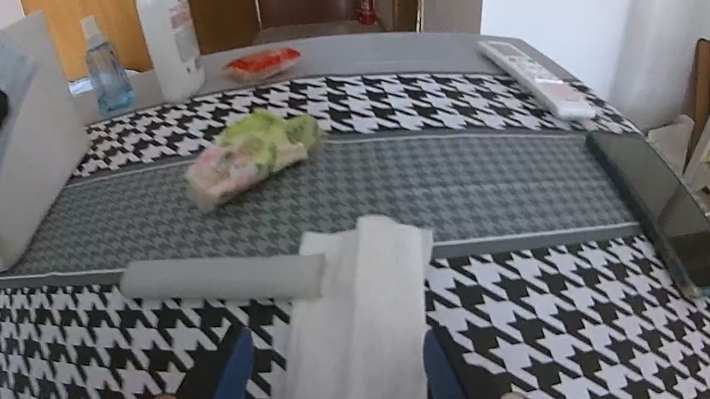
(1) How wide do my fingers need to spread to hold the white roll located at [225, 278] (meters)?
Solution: 0.020 m
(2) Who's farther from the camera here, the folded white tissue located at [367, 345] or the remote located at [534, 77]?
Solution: the remote
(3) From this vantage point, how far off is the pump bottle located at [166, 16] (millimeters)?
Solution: 267 mm
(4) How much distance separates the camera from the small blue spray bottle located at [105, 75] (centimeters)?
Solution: 32.1 cm
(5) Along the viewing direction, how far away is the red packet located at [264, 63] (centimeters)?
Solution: 32.8 cm
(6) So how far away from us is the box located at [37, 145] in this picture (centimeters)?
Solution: 21.4 cm
